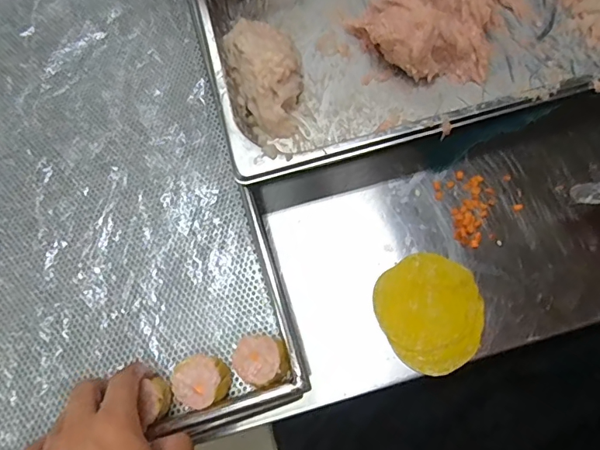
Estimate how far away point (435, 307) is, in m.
0.404
